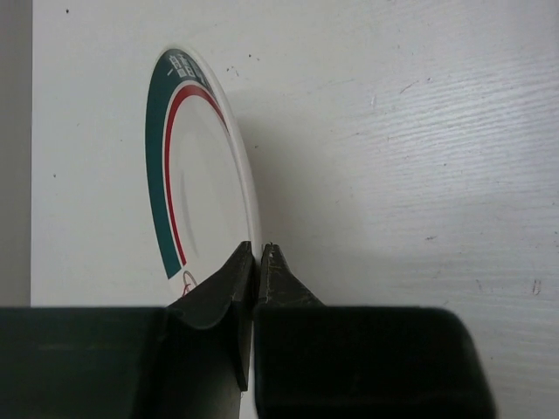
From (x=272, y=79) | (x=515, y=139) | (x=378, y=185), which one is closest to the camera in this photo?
(x=515, y=139)

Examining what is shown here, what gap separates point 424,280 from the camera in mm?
176

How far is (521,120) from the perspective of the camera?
15.8 cm

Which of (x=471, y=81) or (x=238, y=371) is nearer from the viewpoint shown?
(x=238, y=371)

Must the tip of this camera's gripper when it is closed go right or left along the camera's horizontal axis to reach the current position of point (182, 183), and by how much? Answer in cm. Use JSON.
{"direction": "left", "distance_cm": 5.7}

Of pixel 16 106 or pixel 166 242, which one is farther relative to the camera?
pixel 16 106

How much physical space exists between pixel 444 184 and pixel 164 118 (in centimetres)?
17.5

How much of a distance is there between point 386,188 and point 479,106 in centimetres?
5.9

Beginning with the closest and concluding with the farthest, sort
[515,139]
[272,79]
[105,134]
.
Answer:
[515,139] < [272,79] < [105,134]

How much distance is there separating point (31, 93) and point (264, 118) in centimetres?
33.1

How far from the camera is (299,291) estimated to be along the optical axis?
0.090 metres

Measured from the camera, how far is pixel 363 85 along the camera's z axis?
7.75 inches

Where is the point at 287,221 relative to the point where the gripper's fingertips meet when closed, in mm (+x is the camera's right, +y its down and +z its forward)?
(15, -11, 68)

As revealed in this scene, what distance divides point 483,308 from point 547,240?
41 mm

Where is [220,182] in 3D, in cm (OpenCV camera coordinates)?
(-3.2, -1.8, 20.9)

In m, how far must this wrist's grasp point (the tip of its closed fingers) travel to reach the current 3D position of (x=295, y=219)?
0.069

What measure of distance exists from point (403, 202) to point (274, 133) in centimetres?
9.4

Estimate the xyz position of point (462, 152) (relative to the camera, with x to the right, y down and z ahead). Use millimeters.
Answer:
(95, -30, 170)

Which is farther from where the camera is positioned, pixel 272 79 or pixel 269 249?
pixel 272 79

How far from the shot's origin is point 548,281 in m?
0.150

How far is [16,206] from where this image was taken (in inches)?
15.74

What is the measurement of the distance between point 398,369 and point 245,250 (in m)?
0.102

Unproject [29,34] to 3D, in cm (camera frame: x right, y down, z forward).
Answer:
(-29.0, -21.3, 40.4)

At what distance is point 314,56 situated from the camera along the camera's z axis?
21.3 cm

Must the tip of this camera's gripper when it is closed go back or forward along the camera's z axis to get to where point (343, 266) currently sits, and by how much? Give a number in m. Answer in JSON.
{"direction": "forward", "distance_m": 0.048}

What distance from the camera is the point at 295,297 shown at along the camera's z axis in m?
0.086

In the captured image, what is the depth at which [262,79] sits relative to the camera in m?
0.232
